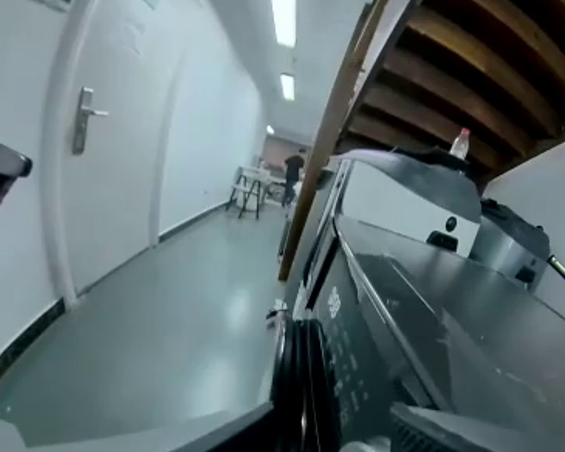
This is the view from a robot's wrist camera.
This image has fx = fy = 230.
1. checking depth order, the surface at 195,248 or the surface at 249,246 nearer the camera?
The surface at 195,248
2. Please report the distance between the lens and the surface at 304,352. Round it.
0.3 m
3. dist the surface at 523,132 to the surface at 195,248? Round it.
2.7 m
